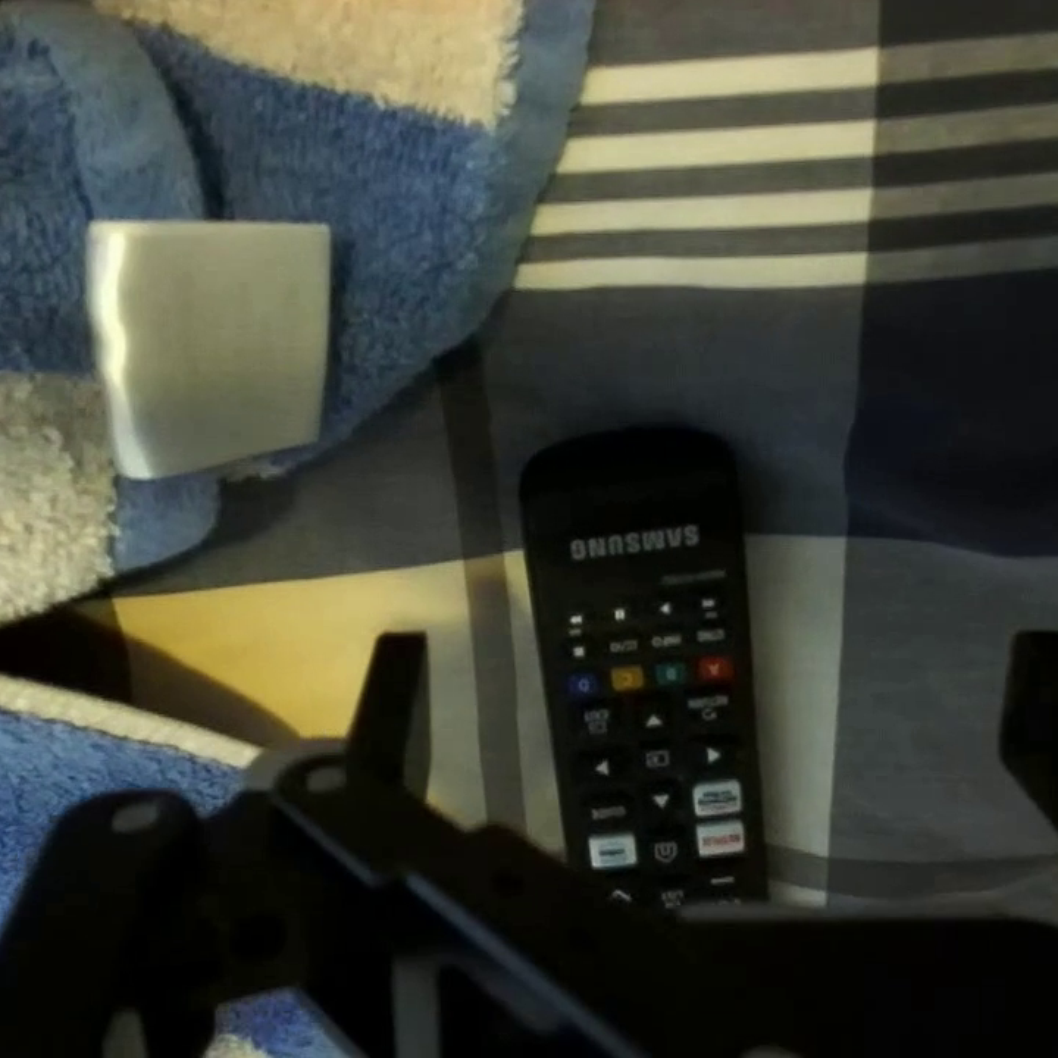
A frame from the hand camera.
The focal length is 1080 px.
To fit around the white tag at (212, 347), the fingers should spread 3.4 cm.
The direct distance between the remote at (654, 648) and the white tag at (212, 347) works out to 10.5 cm.
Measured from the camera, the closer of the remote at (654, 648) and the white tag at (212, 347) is the white tag.
